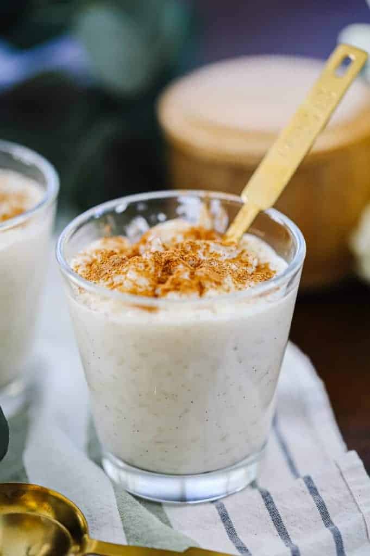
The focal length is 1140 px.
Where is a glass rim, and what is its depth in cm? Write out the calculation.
Position in the image: (162, 300)
Edge pixels: (58, 247), (305, 253)
Apparent span = sqrt((305 - 58)^2 + (253 - 247)^2) = 247 px
Real span ≈ 7.8 cm
Distance from the camera = focal length * real span / apparent span = 1140 * 7.8 / 247 = 36.0 cm
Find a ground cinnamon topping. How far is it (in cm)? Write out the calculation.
Position in the image: (172, 264)
Edge pixels: (72, 263), (274, 271)
Apparent span = sqrt((274 - 72)^2 + (271 - 263)^2) = 202 px
Real span ≈ 6.4 cm
Distance from the camera = focal length * real span / apparent span = 1140 * 6.4 / 202 = 36.1 cm
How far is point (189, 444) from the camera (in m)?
0.364
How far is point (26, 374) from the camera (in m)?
0.451
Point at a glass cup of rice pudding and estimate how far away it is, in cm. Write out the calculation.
Position in the image: (181, 335)
Edge pixels: (175, 190), (188, 500)
Apparent span = sqrt((188 - 175)^2 + (500 - 190)^2) = 310 px
Real span ≈ 9.8 cm
Distance from the camera = focal length * real span / apparent span = 1140 * 9.8 / 310 = 36.0 cm
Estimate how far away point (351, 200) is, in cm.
49.9
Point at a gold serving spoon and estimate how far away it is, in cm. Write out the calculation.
Position in the image: (297, 136)
Edge pixels: (229, 239), (355, 48)
Apparent span = sqrt((355 - 229)^2 + (239 - 48)^2) = 229 px
Real span ≈ 8.0 cm
Distance from the camera = focal length * real span / apparent span = 1140 * 8.0 / 229 = 39.8 cm
